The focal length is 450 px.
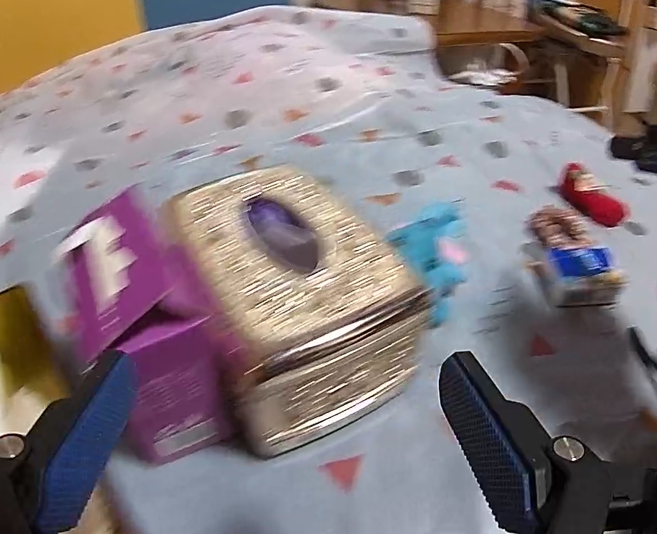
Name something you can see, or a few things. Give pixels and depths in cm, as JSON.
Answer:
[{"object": "glittery gold tissue box", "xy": [305, 298], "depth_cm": 23.3}, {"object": "blue packet", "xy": [577, 265], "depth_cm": 36.6}, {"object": "red sock", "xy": [590, 197], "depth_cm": 45.6}, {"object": "purple box", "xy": [139, 305], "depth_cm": 18.1}]

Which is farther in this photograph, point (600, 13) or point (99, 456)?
point (600, 13)

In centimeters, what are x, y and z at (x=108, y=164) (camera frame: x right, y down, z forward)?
(-29.5, -13.5, 53.4)

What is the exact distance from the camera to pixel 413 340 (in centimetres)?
26.5

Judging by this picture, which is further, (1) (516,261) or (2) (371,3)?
(2) (371,3)

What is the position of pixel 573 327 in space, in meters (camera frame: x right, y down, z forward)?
(0.215, 0.056, 0.346)

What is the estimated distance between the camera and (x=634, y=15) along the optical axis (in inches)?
57.29

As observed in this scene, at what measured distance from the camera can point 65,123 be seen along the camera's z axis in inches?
24.73

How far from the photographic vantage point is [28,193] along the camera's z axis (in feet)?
1.556

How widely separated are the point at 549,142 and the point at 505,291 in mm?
340

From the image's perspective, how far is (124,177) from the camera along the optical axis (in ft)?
1.666

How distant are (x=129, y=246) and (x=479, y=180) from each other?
429 millimetres

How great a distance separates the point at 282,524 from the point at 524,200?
1.395 feet

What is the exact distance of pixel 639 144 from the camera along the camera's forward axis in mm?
249

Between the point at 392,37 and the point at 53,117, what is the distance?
700mm

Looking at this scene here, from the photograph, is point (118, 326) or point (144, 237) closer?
point (118, 326)

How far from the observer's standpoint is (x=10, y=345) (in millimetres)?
307

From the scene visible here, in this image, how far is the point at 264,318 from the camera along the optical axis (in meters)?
0.223
